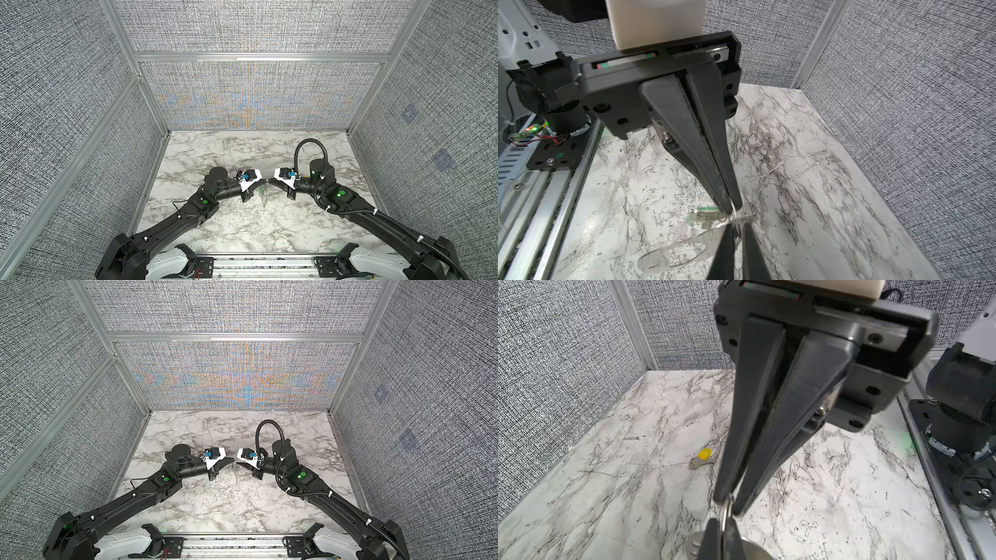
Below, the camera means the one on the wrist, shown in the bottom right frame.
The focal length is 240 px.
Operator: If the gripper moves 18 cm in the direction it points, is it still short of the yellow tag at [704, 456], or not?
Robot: yep
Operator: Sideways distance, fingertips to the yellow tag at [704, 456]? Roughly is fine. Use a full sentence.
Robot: The off-center distance of the yellow tag at [704, 456] from the gripper centerline is 1 in left.
